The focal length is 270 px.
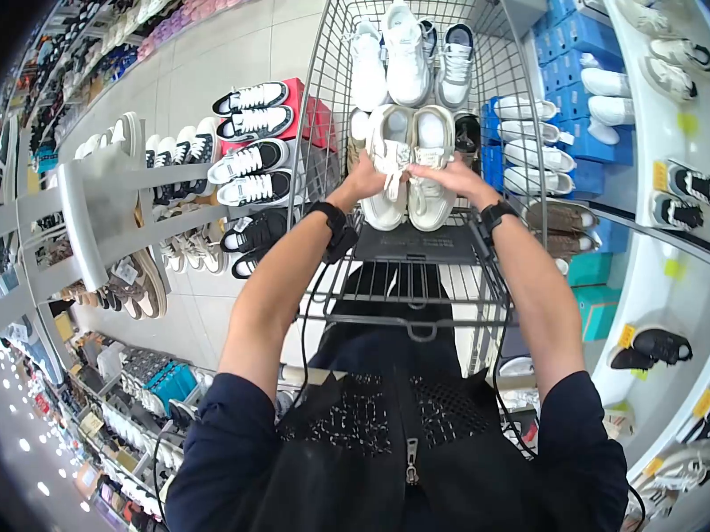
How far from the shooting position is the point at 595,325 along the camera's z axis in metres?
0.754

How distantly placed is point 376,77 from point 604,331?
1.274 meters

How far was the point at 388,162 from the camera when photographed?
47.6cm

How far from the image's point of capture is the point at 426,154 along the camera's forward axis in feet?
1.472

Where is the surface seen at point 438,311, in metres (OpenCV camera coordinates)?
(0.219, 0.121, 0.697)

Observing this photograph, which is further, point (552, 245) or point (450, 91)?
point (552, 245)

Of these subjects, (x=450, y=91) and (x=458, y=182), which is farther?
(x=450, y=91)

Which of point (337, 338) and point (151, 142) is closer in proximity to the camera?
point (337, 338)

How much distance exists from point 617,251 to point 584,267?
0.272 meters

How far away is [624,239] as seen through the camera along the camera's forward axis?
0.813 meters

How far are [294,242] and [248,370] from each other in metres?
0.164

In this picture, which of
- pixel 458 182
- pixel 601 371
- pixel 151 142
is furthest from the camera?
pixel 151 142

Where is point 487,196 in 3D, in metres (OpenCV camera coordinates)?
(0.202, -0.107, 0.375)

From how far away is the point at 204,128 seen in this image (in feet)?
2.595

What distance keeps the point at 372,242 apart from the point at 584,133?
95.7cm

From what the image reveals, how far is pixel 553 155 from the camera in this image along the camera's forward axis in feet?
2.277

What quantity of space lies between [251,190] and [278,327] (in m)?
0.595

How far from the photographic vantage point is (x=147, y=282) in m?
0.575

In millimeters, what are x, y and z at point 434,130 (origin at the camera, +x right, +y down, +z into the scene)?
(154, -269, 478)

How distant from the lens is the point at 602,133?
1.965 feet

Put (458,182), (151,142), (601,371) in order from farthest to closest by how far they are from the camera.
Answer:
(151,142), (601,371), (458,182)

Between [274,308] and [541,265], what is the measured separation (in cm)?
32.1

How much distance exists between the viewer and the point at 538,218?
0.742m
